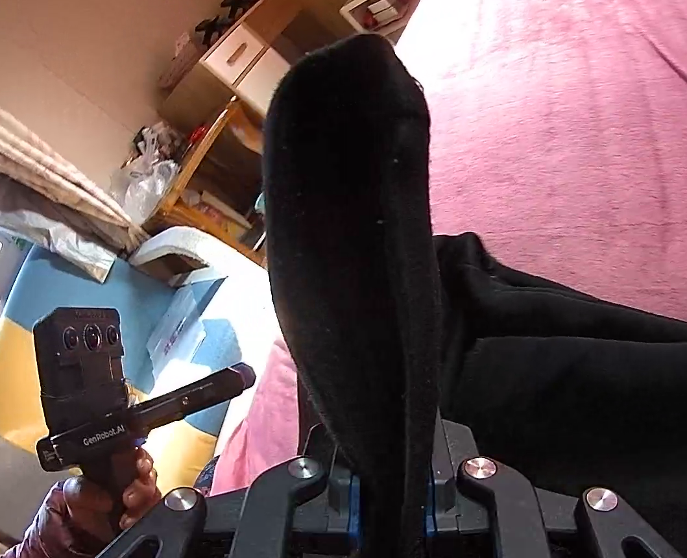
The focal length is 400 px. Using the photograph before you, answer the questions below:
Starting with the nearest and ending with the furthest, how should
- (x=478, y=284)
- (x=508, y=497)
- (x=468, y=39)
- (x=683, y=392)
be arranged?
(x=508, y=497) < (x=683, y=392) < (x=478, y=284) < (x=468, y=39)

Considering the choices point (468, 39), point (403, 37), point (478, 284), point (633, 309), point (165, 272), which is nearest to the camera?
point (633, 309)

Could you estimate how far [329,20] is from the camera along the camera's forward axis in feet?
5.967

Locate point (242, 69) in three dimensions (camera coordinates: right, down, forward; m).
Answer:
(-0.397, -0.788, 1.327)

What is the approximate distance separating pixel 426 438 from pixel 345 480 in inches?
0.80

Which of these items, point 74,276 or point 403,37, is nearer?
point 403,37

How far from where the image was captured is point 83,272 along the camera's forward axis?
3.685 ft

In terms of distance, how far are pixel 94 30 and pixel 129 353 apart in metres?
1.470

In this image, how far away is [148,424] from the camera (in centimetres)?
23.3

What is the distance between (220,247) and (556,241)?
2.884 ft

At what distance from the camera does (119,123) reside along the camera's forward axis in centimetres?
145.5

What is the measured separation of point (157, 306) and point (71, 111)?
96.1 cm

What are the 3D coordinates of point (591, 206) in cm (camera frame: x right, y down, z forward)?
(18.3, -5.5, 25.2)

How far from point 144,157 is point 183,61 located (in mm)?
467

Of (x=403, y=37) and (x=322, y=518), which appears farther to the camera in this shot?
(x=403, y=37)

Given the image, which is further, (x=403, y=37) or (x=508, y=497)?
(x=403, y=37)

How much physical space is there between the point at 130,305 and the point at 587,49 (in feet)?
4.520

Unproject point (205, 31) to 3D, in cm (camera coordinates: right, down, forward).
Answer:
(-70.6, -120.4, 160.1)

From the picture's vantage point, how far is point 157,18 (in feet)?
4.941

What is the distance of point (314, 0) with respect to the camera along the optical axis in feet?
5.676

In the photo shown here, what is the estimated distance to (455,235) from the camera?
34.1cm

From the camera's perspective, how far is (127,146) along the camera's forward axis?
1488 mm

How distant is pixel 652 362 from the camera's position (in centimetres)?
15.5
